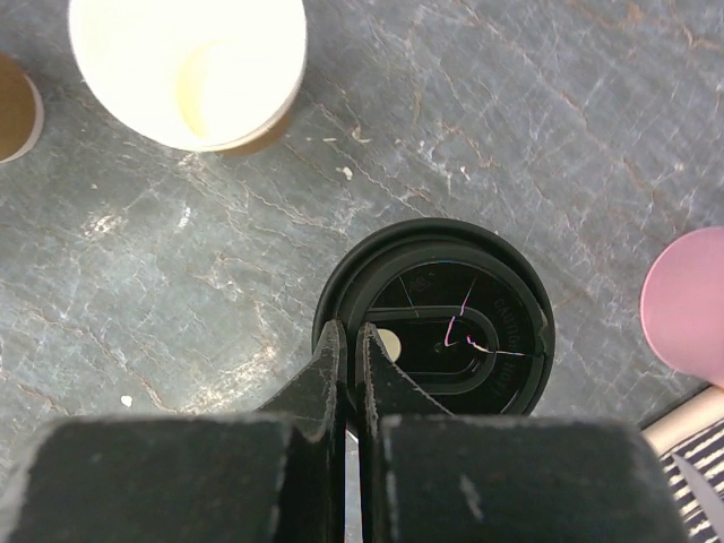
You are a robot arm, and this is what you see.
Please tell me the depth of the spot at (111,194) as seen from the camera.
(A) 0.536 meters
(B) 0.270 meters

(B) 0.270 meters

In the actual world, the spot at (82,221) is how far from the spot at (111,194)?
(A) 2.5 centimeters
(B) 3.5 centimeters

(A) 2.5 centimeters

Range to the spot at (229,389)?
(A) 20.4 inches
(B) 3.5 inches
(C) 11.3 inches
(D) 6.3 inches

(C) 11.3 inches

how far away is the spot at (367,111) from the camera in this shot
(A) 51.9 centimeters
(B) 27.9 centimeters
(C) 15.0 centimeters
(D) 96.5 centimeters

(B) 27.9 centimeters

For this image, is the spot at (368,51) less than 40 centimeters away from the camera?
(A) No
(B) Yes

(B) Yes

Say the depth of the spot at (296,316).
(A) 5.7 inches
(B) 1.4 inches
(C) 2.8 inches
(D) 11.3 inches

(D) 11.3 inches

